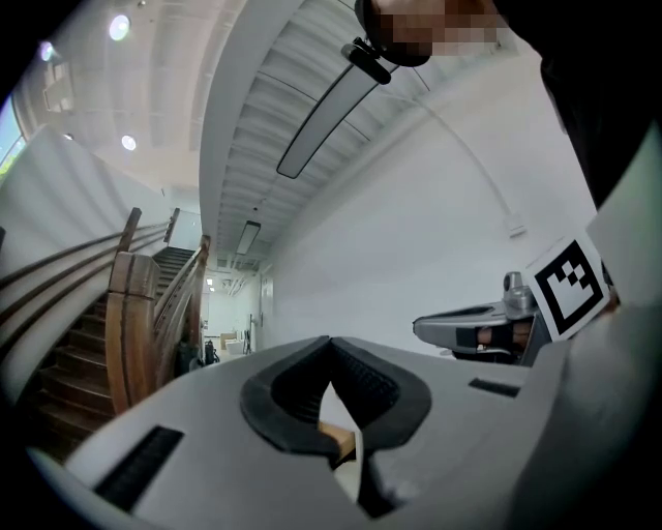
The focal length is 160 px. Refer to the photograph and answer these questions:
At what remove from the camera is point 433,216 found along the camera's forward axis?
2.662ft

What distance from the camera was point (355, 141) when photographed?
1.337 m

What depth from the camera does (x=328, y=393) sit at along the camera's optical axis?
4.054ft

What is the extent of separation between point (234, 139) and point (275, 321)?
8.524 feet

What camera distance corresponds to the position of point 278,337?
2.343 m

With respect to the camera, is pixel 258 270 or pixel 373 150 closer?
pixel 373 150

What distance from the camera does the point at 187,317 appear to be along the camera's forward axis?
178.1 cm

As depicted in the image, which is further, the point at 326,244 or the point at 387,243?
the point at 326,244

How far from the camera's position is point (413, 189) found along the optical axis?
0.935m

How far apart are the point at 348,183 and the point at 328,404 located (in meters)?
2.215

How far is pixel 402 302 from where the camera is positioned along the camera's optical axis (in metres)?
0.897

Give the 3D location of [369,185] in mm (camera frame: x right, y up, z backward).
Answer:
(358, 677, -1265)

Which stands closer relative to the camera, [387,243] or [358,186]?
[387,243]

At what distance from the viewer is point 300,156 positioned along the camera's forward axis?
43.18 inches

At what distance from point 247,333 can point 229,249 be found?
6.901 ft

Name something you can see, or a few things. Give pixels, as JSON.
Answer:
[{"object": "drawer", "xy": [337, 438]}]

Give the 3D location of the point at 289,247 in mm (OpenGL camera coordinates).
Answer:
(-643, 249, -2494)

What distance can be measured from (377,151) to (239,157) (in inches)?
55.51
